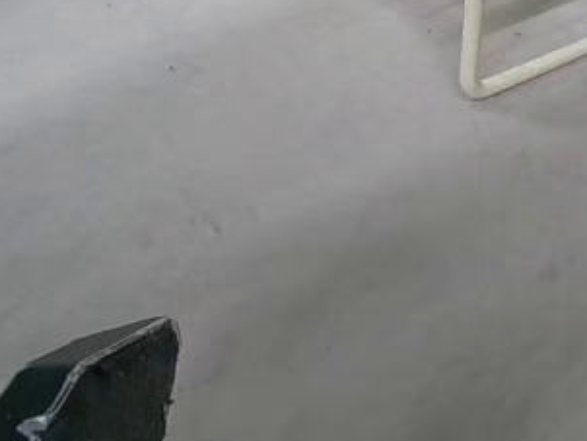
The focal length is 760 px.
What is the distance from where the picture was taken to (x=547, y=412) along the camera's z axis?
0.115m

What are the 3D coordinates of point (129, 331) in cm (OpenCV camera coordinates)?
(-2.0, 1.4, 9.5)

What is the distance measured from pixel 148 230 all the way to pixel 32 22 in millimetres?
98

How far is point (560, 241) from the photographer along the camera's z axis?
0.457 ft

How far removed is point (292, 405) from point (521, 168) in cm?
7.1

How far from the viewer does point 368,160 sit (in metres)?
0.164

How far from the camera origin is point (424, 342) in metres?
0.128

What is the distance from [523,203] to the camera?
0.485 feet

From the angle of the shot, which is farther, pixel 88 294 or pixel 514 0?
pixel 514 0

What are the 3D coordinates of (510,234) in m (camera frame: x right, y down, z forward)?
(0.042, 0.003, 0.143)

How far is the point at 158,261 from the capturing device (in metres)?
0.151

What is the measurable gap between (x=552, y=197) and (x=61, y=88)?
0.406ft

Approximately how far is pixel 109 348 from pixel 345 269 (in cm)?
6.4

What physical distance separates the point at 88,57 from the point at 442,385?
0.135 meters

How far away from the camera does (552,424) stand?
11.3 centimetres

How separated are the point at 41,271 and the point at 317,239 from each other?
54 millimetres

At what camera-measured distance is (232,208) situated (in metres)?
0.159

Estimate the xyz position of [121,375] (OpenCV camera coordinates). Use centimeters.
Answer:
(-1.9, 1.7, 8.7)

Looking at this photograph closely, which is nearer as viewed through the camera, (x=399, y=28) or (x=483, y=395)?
(x=483, y=395)

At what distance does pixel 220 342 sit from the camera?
0.440ft

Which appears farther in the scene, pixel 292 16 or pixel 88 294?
pixel 292 16
